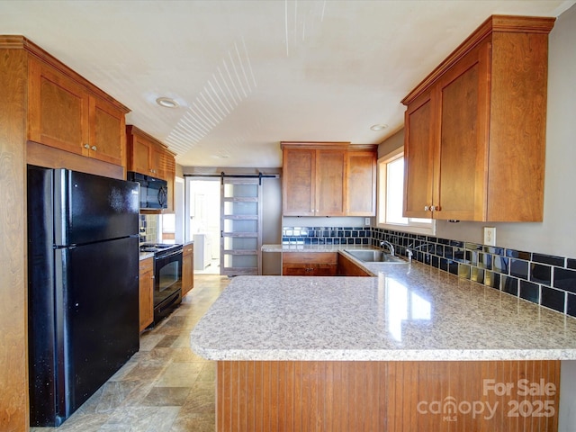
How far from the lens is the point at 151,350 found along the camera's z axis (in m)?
2.41

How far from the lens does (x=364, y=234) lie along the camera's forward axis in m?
3.50

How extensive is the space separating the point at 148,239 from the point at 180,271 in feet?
2.23

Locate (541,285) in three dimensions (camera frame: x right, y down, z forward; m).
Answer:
(1.15, 0.32, 1.14)

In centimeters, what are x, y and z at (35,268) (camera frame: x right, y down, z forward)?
(-147, 31, 147)

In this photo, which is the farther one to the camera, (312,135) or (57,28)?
(312,135)

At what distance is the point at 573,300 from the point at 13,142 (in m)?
2.73

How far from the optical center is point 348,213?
10.4 feet

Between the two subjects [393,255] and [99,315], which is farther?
[393,255]

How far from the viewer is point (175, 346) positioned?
251 centimetres

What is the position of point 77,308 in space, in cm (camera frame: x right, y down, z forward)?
(-133, 58, 159)

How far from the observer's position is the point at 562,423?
104 centimetres

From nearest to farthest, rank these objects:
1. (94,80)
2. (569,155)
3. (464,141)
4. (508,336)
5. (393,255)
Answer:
(508,336) < (569,155) < (464,141) < (94,80) < (393,255)

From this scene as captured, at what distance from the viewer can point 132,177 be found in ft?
8.38

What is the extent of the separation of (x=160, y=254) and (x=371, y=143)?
2.85 meters

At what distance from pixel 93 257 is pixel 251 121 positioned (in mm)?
1657

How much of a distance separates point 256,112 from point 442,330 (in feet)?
6.44

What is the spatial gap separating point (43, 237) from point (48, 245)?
0.17 ft

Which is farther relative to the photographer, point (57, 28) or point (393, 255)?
point (393, 255)

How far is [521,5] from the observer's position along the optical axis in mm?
1038

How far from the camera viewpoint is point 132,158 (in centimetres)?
258

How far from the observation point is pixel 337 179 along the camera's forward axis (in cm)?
316

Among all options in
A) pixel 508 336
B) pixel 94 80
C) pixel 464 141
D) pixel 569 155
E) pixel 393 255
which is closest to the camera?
pixel 508 336
